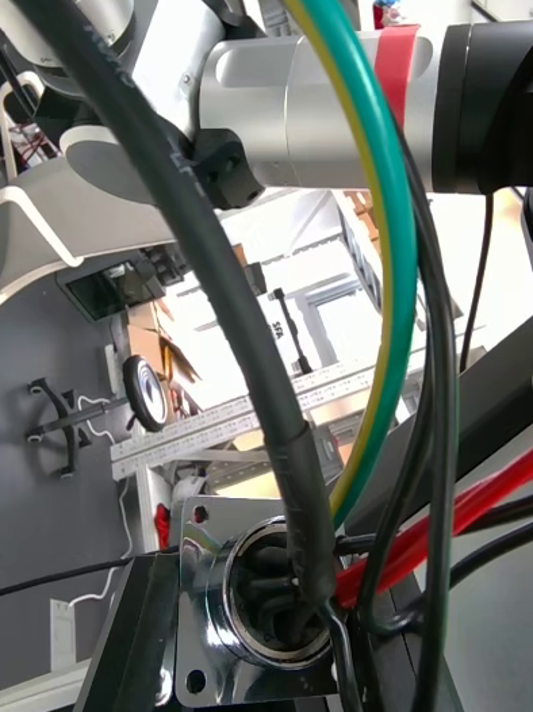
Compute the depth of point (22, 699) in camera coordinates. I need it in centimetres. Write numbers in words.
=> twenty-six centimetres
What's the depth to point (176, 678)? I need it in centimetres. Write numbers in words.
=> nine centimetres
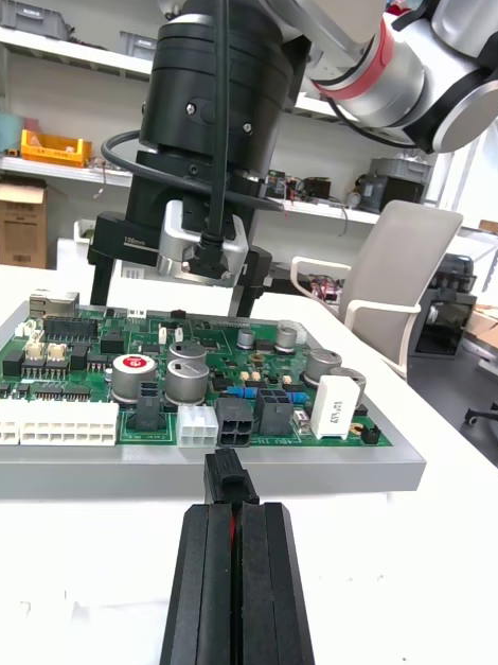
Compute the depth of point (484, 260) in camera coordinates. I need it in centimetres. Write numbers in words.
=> two hundred eighty centimetres
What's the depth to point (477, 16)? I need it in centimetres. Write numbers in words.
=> thirty-four centimetres
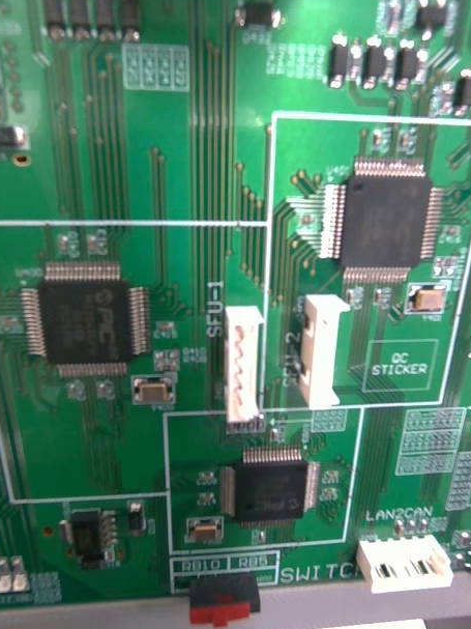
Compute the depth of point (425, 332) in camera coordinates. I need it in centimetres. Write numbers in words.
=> five centimetres
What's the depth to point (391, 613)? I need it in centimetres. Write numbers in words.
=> seven centimetres
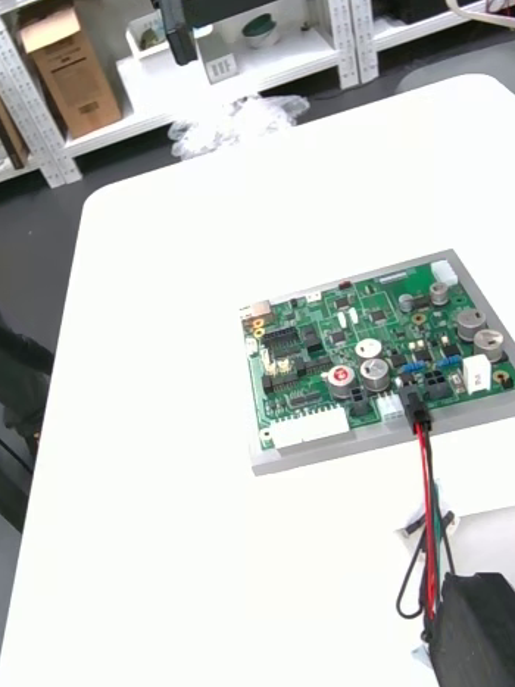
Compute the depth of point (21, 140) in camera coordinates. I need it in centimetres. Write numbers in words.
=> two hundred fifty-two centimetres
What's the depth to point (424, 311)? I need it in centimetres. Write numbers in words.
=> forty-six centimetres
